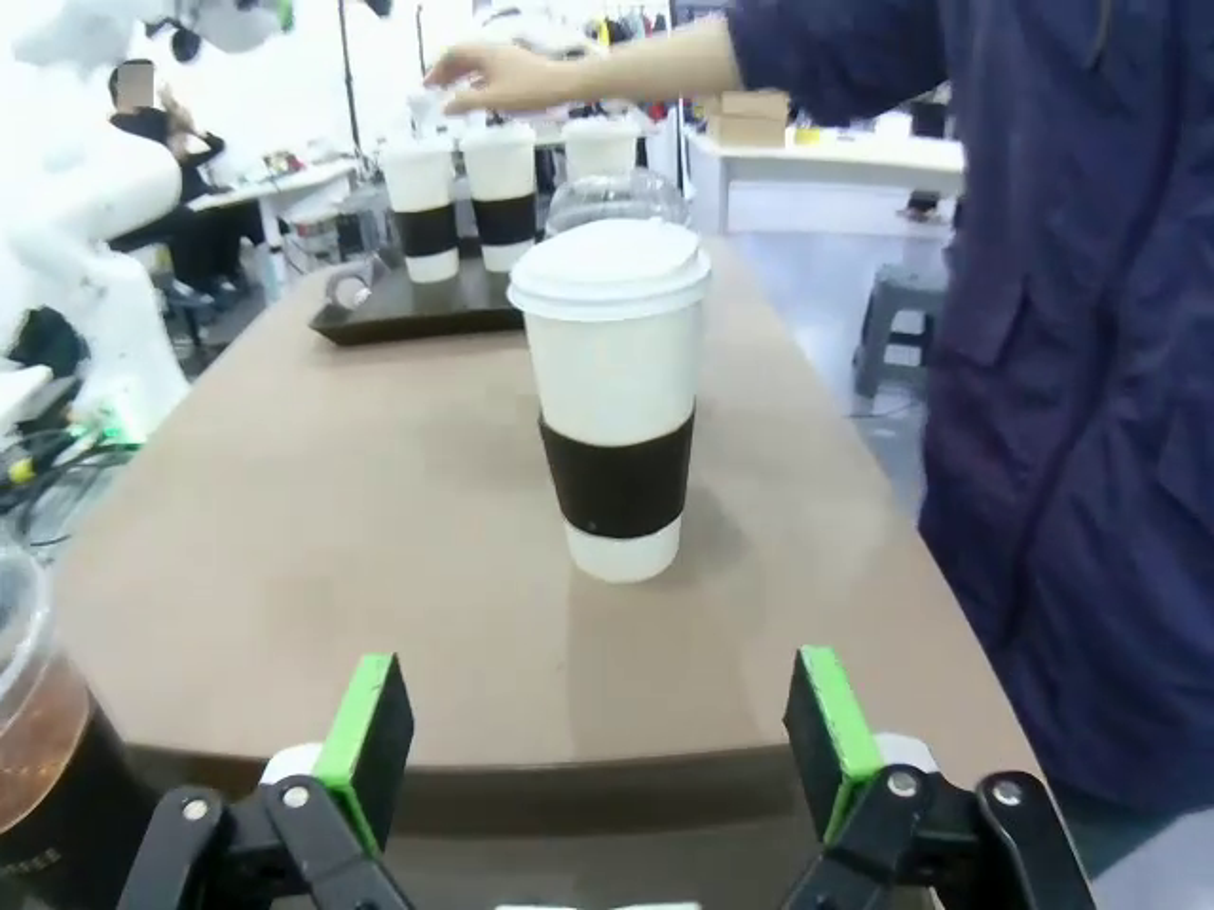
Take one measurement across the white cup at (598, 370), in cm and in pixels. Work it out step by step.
Real span ≈ 17.6 cm
Edges: (577, 564), (616, 221)
Apparent span = √((616 - 577)² + (564 - 221)²) = 345 px
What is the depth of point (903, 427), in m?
2.097
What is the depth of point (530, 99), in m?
0.528
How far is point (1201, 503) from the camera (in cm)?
22.8
